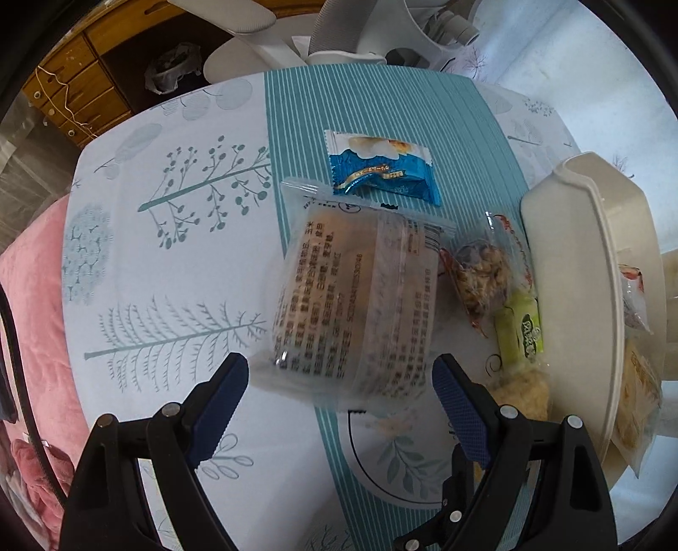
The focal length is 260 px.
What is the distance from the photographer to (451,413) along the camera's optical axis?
0.278ft

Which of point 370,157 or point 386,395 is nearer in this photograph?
point 386,395

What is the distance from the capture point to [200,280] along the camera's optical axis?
0.483ft

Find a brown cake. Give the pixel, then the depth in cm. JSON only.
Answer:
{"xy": [356, 305], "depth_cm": 10.7}

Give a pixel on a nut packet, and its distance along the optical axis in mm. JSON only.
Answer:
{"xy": [483, 271], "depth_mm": 137}

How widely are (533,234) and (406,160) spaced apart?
124 millimetres

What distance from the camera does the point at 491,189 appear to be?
18.2 cm

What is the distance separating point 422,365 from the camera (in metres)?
0.109

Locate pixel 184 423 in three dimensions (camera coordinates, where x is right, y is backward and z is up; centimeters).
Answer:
(-4.7, -6.2, -4.2)

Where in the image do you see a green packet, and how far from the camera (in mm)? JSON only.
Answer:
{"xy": [521, 331], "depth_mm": 152}

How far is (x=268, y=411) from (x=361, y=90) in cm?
25.7

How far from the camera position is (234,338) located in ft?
0.479

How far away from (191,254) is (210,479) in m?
0.157

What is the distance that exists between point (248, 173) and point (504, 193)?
207 millimetres

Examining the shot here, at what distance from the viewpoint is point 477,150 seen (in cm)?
18.6

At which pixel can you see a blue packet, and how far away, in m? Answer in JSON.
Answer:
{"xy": [381, 169], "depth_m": 0.144}

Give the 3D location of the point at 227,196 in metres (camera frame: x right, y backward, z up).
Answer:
(-0.073, -0.155, 0.061)

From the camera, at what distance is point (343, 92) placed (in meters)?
0.176

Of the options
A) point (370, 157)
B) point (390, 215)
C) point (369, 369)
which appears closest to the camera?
point (369, 369)

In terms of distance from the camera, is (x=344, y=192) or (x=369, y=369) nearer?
(x=369, y=369)

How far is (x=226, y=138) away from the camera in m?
0.160
